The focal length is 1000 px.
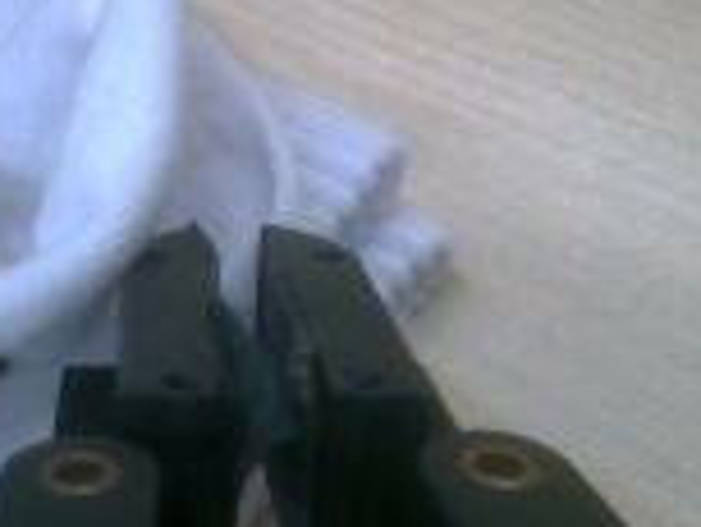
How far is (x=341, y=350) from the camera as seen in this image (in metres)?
0.074

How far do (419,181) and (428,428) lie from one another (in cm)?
6.5

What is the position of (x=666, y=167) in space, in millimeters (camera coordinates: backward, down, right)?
(-128, -11, 36)

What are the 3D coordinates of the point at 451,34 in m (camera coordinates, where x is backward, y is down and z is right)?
(-0.136, -0.030, 0.013)

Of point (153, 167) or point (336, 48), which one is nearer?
point (153, 167)

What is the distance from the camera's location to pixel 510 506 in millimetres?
64

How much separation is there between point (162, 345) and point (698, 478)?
0.071m

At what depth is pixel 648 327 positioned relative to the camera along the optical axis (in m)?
0.124

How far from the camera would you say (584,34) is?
0.435 ft

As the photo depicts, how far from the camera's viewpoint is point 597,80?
131 mm

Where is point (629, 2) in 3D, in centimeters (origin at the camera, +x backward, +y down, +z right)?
(-13.3, -3.3, 3.4)

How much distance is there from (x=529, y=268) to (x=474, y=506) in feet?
0.220

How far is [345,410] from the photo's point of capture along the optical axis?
69mm

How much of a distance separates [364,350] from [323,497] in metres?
0.011

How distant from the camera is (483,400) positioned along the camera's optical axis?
0.125m

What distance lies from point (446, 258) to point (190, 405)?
2.56 inches

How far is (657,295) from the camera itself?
125 millimetres

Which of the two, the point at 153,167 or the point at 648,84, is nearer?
the point at 153,167

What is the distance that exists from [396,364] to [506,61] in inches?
2.77

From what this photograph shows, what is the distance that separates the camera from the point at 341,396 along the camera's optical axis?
6.9cm

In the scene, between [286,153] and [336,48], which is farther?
[336,48]
